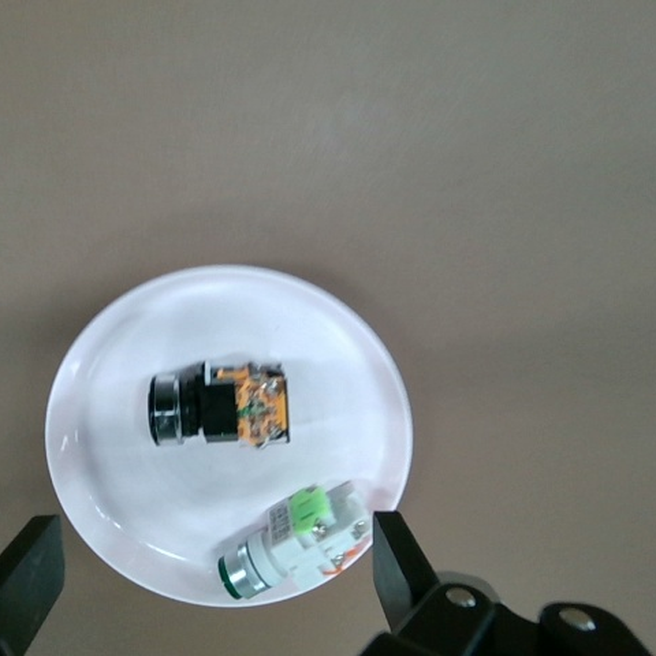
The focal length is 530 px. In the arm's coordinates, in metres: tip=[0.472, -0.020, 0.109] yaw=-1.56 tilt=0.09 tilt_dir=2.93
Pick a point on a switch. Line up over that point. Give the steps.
Switch: pixel (219, 407)
Where the gripper would land: (230, 419)
Gap right in the picture ≈ -0.005 m
Gap up in the picture ≈ 0.006 m
Picture right, in the arm's axes = (cos(yaw), sin(yaw)) = (cos(-1.56), sin(-1.56)) = (0.011, -1.000)
Picture up, in the arm's axes = (-sin(yaw), cos(yaw)) = (1.000, 0.011)
Move = gap right × picture right + gap up × picture up = -0.005 × (0.011, -1.000) + 0.006 × (1.000, 0.011) = (0.006, 0.005) m
Goal = tip + move = (0.472, -0.020) + (0.006, 0.005) = (0.478, -0.015) m
Distance to move = √(0.006² + 0.005²) = 0.008 m
Lined up already (within 0.02 m)? 0.008 < 0.02, so yes
